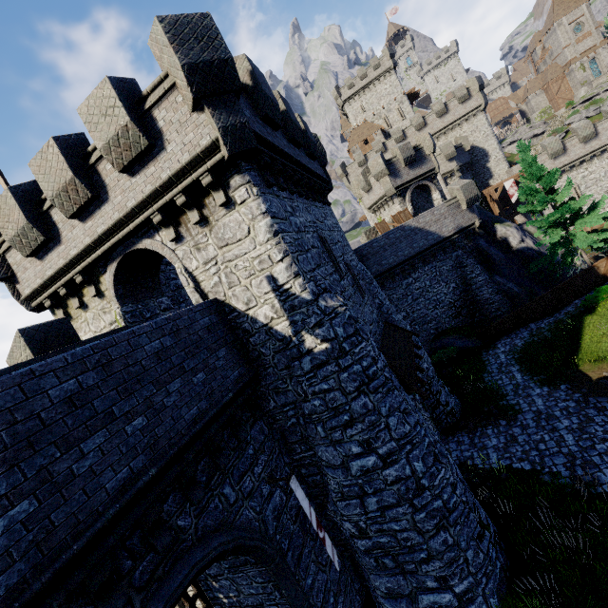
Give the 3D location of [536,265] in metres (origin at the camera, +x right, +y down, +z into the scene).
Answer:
(16.63, -2.75, 21.77)

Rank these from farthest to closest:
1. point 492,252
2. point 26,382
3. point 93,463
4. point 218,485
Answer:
point 492,252 > point 218,485 > point 93,463 > point 26,382

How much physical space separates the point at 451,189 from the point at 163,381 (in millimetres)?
25902

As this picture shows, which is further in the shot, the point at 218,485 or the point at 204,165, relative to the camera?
the point at 204,165

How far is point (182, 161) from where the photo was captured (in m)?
8.03

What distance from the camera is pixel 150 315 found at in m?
11.3

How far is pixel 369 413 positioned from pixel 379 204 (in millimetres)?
26683

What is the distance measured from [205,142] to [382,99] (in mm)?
59541

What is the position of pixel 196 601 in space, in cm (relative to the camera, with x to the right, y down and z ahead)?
(-297, 821, 838)

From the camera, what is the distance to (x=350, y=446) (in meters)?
8.37

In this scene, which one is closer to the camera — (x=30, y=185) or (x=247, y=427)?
(x=247, y=427)

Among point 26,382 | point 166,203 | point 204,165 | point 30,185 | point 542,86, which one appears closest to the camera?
point 26,382

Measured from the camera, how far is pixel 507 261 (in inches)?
960

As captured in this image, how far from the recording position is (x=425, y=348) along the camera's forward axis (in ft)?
80.1

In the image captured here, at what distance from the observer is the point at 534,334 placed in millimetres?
19469

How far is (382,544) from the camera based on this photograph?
8.52 metres

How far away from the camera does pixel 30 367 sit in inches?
181

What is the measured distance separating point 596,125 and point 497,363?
110 feet

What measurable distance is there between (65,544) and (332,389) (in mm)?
6015

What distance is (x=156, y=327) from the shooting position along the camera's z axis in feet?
22.5

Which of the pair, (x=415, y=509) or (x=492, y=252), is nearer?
(x=415, y=509)

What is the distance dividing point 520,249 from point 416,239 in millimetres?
8740

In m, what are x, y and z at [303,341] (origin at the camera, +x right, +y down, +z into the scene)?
(-0.01, 1.06, 8.62)
